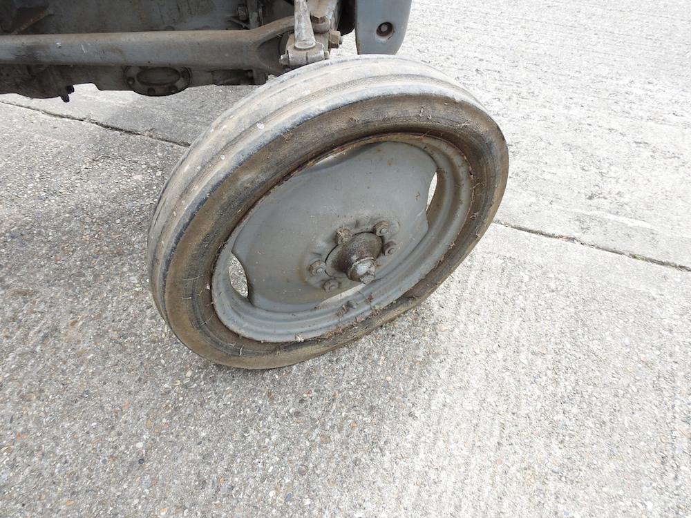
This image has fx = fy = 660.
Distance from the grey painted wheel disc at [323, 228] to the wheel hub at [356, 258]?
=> 8.0 centimetres
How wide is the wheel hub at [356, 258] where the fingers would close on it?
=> 9.5 centimetres
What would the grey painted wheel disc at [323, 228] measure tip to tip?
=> 46.4 centimetres
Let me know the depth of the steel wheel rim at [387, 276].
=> 121.1 centimetres
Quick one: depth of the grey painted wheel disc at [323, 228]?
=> 101.3 centimetres
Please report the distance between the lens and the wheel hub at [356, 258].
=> 105.5 centimetres
